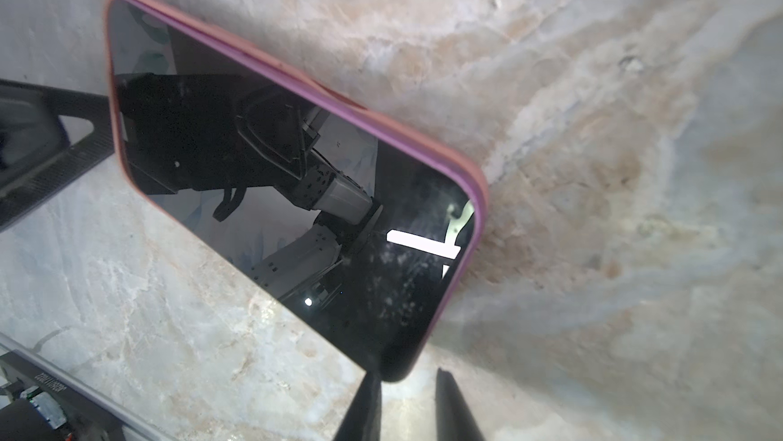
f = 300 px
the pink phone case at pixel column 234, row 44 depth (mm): 96
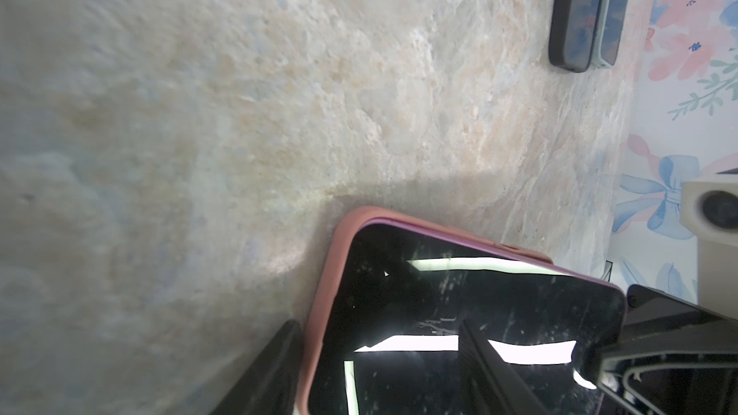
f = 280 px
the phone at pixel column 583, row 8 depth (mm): 208
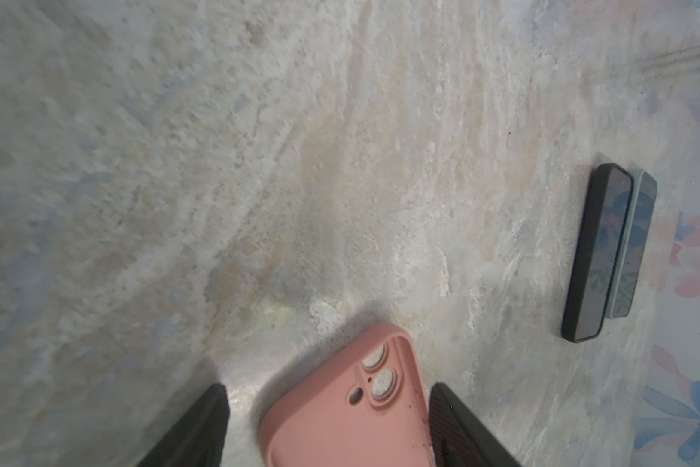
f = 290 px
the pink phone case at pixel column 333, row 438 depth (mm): 128
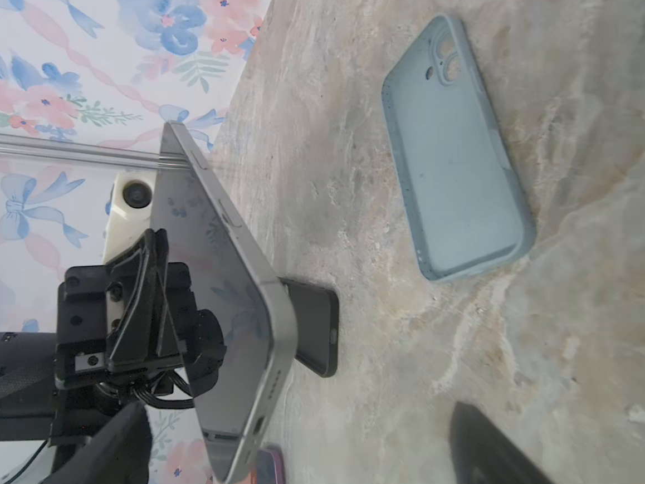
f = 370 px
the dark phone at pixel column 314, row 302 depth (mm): 371
